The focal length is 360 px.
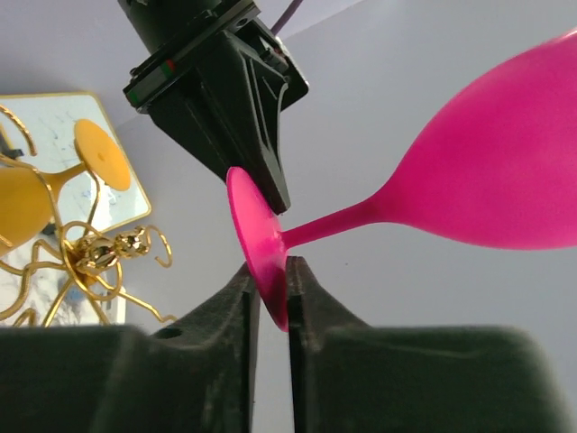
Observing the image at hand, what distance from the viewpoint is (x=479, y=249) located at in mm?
656

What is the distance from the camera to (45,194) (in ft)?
1.086

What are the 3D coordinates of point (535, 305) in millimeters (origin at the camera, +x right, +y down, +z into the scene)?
(427, 151, 610)

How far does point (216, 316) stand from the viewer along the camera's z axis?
84mm

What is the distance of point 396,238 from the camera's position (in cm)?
69.3

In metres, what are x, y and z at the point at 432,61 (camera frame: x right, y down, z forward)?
(0.317, -0.348, 0.785)

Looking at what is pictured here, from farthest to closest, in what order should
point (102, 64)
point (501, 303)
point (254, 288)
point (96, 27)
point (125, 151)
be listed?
point (125, 151), point (102, 64), point (96, 27), point (501, 303), point (254, 288)

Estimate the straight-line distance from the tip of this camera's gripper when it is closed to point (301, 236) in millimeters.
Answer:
16

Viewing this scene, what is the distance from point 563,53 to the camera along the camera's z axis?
0.117 m

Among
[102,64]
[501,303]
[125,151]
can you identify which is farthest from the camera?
[125,151]

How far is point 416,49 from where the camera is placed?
2.629 feet

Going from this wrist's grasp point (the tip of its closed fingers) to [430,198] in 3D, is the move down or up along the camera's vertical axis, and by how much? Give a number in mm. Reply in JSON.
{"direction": "up", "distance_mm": 26}

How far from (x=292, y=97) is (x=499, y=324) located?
563 mm

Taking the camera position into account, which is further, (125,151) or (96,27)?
(125,151)

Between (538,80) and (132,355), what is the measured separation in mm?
143

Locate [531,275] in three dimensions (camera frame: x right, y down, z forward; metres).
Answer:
(0.429, 0.102, 0.624)

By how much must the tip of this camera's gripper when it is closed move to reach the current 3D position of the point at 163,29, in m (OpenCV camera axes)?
(-0.060, -0.117, 0.035)

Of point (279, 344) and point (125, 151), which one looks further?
point (125, 151)

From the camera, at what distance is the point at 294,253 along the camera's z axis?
728mm

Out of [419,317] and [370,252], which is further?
[370,252]

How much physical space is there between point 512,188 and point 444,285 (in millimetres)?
581

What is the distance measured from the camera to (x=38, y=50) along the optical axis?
660mm

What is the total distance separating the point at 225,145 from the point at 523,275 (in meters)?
0.655

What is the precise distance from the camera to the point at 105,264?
263 millimetres

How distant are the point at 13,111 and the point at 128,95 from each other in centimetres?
65.8

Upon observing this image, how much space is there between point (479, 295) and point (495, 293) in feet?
0.091

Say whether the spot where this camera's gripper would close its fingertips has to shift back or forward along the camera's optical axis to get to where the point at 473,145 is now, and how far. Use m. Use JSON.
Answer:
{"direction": "back", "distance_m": 0.021}
